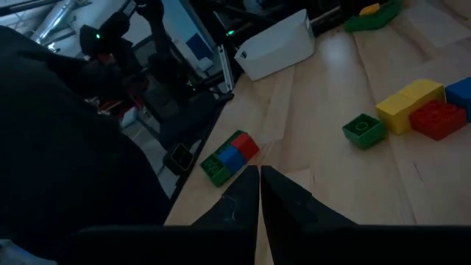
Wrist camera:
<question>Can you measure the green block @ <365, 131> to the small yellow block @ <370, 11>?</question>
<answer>40.1 cm</answer>
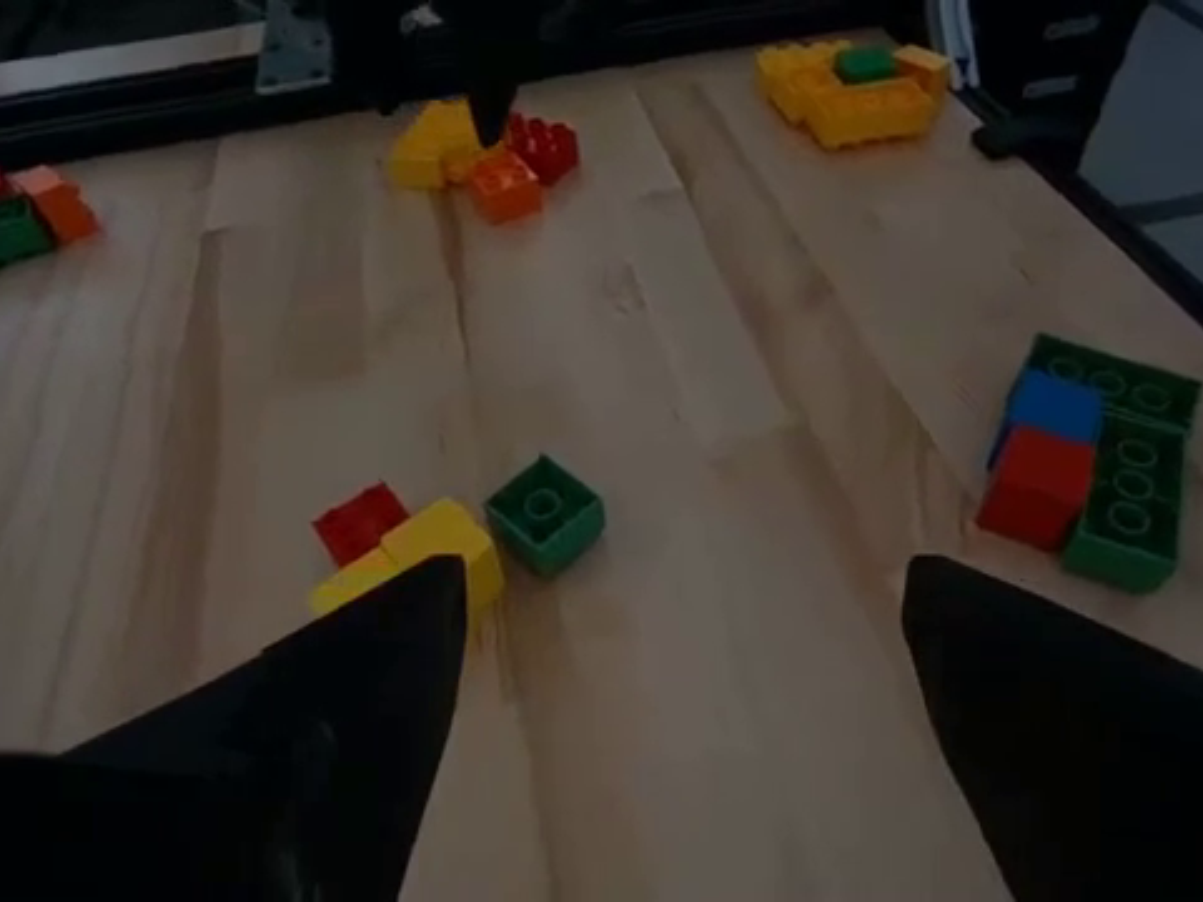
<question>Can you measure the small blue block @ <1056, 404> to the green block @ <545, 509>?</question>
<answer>19.8 cm</answer>
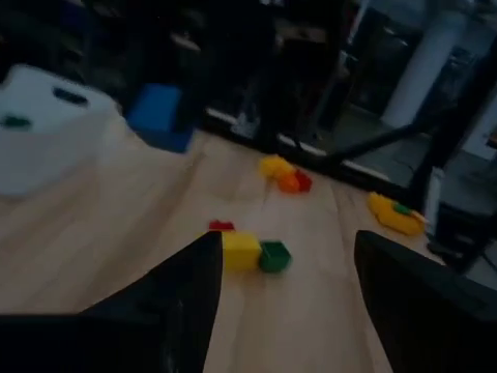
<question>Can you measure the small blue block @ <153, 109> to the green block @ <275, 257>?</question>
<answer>24.2 cm</answer>
